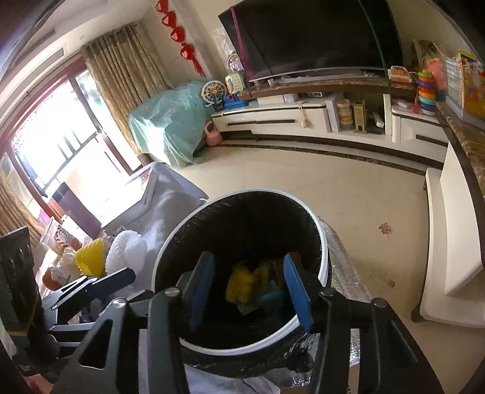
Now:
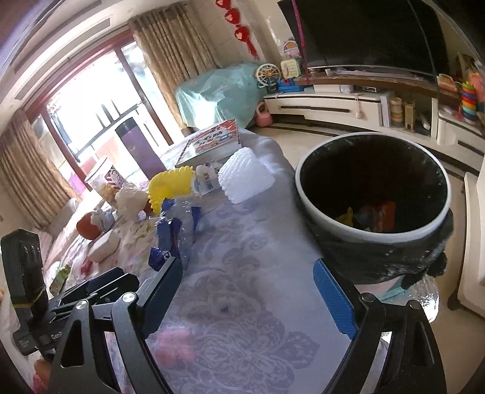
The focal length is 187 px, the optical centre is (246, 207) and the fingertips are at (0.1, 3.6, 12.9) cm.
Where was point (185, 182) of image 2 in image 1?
[99, 254]
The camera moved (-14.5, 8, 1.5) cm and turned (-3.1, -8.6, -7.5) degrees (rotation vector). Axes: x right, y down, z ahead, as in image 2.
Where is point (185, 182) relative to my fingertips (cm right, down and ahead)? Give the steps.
Same point in image 1: (99, 254)
Lens distortion: too large to triangulate
Depth by eye: about 29.1 cm
Right of the camera: about -9.9 cm
Down from the camera: about -4.2 cm
From the fingertips = (right, down, depth) - fingertips = (-9.9, -4.2, 29.1) - (0.1, 3.6, 12.9) = (-10.0, -7.8, 16.2) cm
Between the fingers? no
